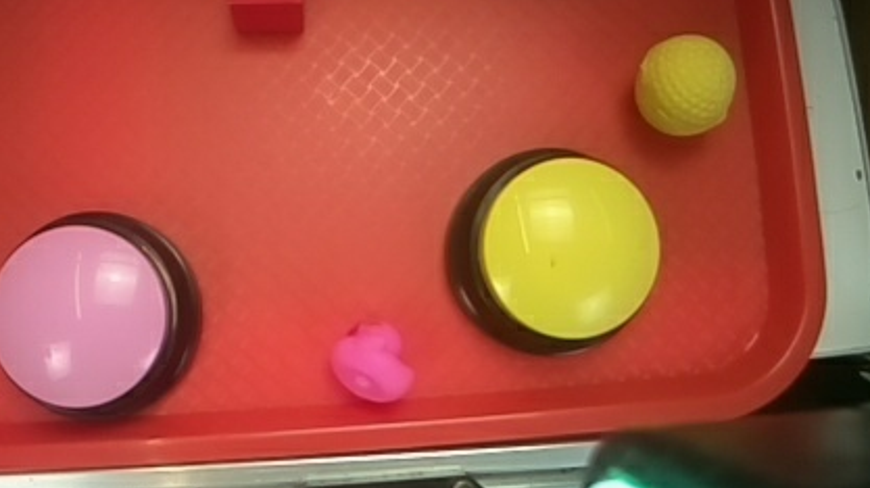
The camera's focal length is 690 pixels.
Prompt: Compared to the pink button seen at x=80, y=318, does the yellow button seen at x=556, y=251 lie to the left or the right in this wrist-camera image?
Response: Right.

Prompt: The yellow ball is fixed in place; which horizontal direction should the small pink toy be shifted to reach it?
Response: Right.

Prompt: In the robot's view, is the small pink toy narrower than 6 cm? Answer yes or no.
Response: Yes.

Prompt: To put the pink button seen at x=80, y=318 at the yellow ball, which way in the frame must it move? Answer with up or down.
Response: Up.

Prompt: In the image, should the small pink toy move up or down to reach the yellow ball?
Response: Up.

